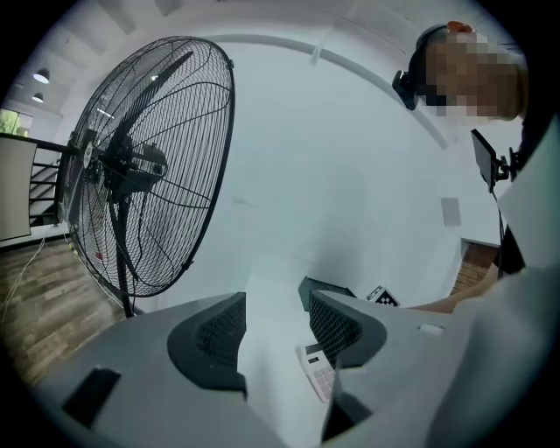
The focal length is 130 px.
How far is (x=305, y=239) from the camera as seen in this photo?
1.848ft

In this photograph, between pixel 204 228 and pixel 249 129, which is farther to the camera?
pixel 249 129

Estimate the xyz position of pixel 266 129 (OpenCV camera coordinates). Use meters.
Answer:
(-0.062, -0.430, 0.522)

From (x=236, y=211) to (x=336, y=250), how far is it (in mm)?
480

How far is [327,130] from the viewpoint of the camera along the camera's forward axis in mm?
538

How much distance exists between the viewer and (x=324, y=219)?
563mm

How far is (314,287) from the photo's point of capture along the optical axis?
19.94 inches

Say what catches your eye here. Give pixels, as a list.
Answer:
- calculator (317, 368)

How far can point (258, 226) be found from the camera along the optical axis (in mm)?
548

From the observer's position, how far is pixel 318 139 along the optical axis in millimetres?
539

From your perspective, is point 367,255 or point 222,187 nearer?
point 222,187

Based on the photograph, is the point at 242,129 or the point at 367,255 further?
the point at 367,255

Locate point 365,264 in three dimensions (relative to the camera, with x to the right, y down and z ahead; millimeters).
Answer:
(439, 212, 597)

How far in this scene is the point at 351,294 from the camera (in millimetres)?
544

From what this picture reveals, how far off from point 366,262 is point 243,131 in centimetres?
87.0

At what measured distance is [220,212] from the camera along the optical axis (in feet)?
1.76

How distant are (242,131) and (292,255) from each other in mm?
605

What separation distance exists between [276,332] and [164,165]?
2.065 ft
